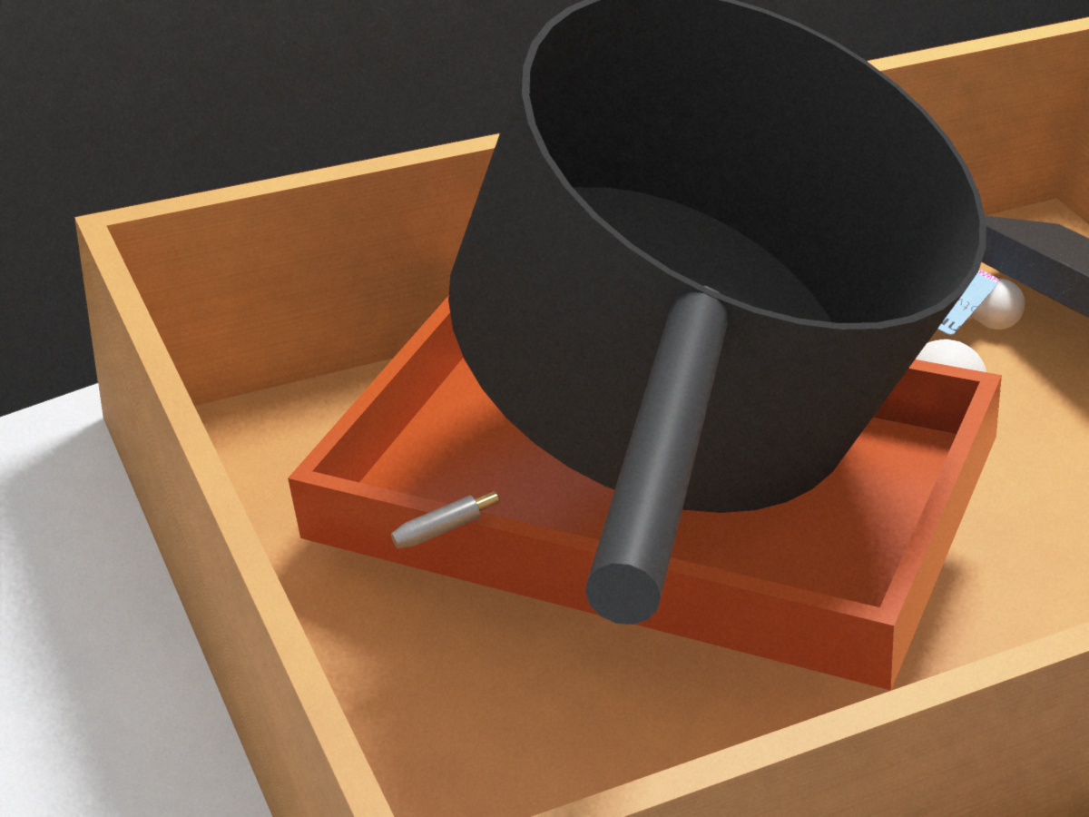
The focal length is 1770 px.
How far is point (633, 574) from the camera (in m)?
0.502
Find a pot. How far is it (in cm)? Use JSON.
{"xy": [730, 207], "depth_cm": 84.8}
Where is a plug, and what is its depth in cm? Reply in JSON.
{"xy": [442, 520], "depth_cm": 73.8}
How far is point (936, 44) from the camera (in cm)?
154.2
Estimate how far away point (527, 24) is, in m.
1.254
